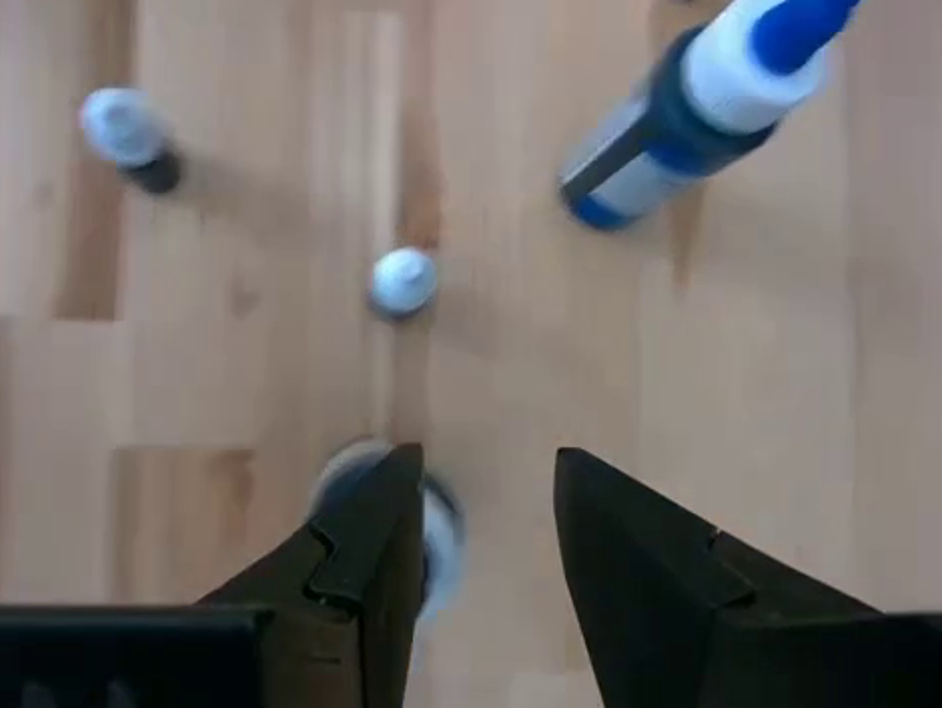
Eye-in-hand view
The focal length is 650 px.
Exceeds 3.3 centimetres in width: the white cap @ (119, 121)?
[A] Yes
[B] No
[B]

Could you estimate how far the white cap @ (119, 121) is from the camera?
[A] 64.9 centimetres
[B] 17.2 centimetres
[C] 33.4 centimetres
[B]

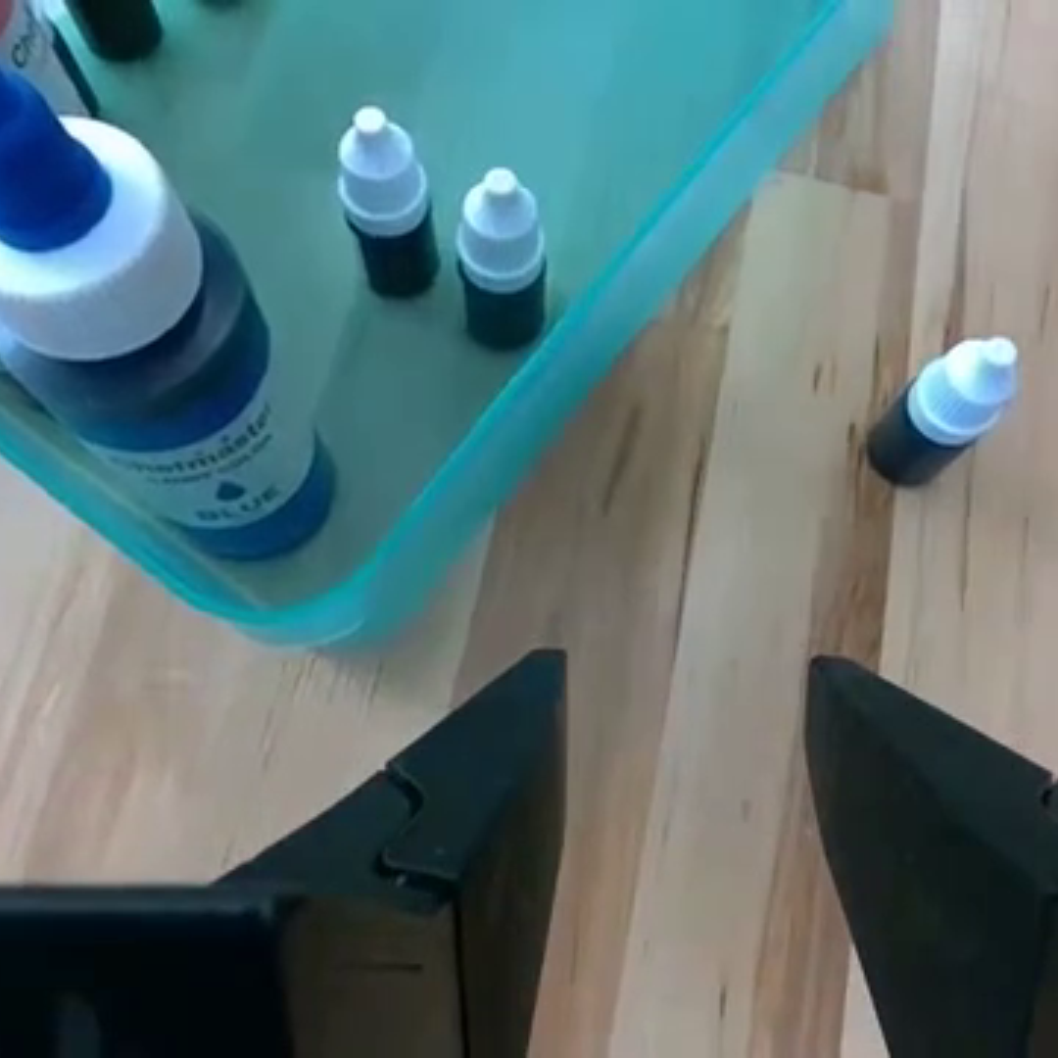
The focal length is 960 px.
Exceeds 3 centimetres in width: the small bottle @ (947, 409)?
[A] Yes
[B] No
[B]

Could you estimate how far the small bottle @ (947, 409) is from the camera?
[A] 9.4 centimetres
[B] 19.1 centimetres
[B]

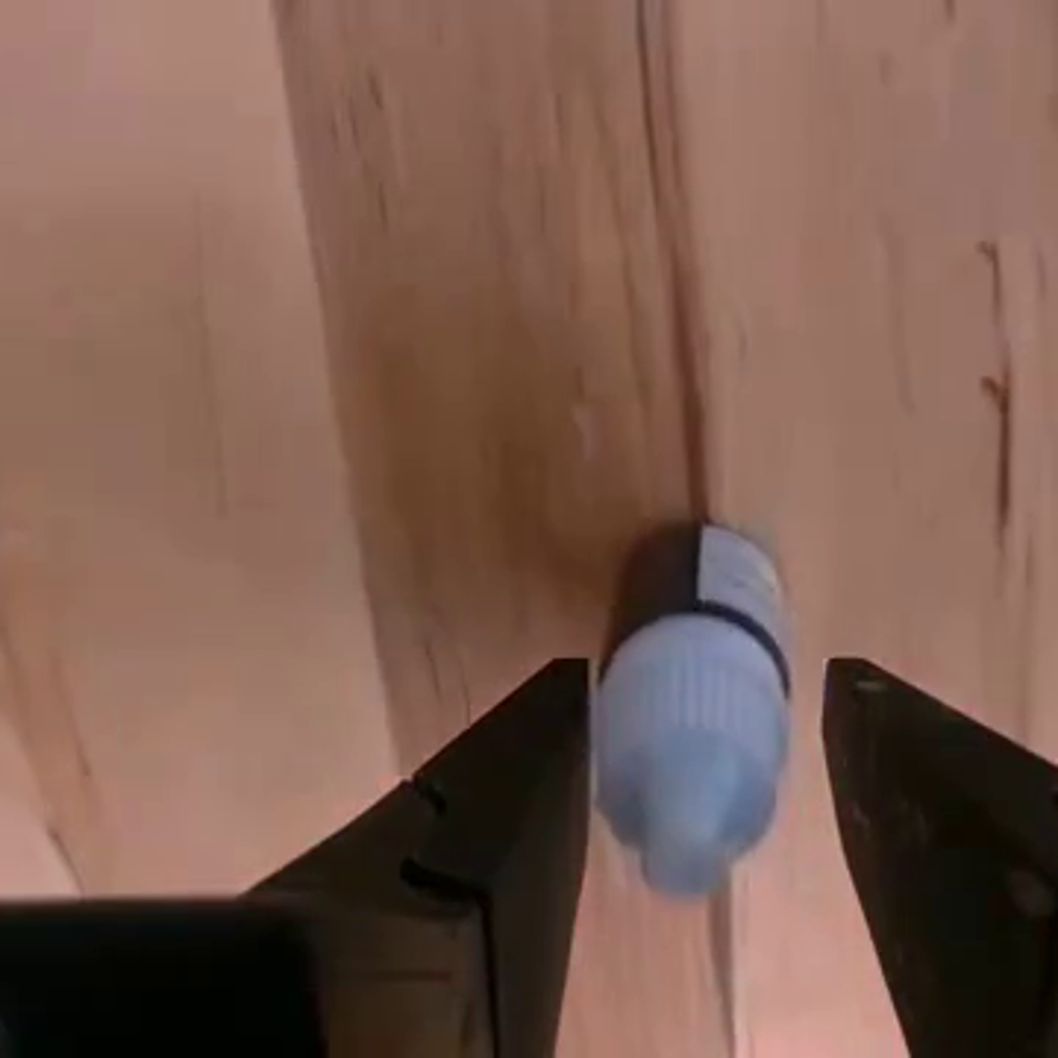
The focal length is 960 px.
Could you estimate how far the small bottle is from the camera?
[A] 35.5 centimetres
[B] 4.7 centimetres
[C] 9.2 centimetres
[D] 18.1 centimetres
[C]

